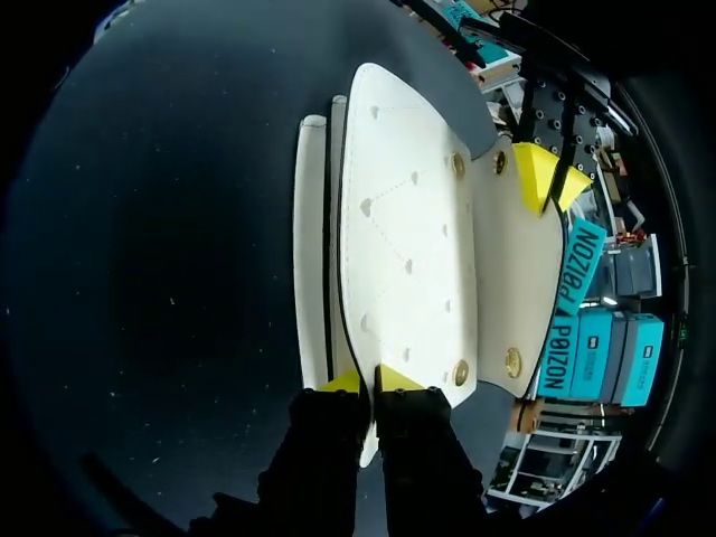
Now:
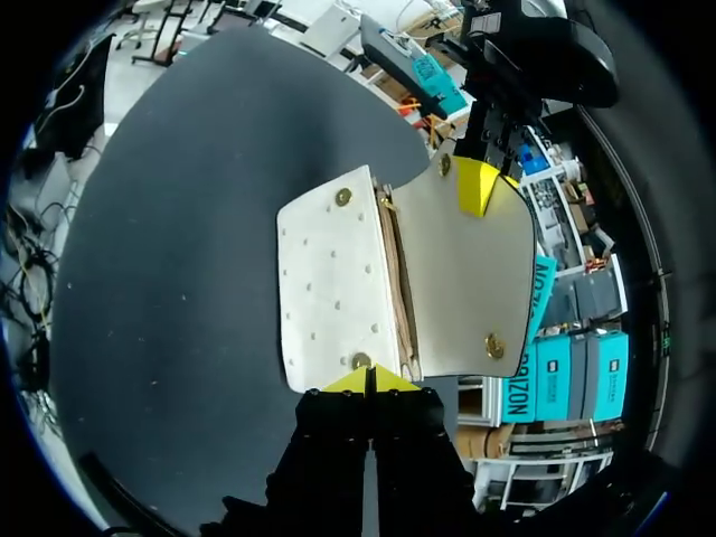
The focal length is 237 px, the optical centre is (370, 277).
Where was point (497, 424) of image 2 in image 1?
[532, 397]
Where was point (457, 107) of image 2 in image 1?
[496, 57]
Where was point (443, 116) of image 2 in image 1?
[482, 65]
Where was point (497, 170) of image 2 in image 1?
moved
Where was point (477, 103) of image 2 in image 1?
moved
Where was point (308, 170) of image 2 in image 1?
hidden
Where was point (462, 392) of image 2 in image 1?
hidden
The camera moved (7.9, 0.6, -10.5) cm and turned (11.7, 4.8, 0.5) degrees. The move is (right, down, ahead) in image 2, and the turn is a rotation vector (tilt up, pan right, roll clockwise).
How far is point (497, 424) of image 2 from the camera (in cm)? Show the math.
In image 1: (532, 397)
Lens distortion: too large to triangulate
Estimated depth ≈ 75.5 cm
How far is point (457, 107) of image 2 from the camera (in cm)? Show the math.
In image 1: (496, 57)
Lens distortion: too large to triangulate
Estimated depth ≈ 109.7 cm
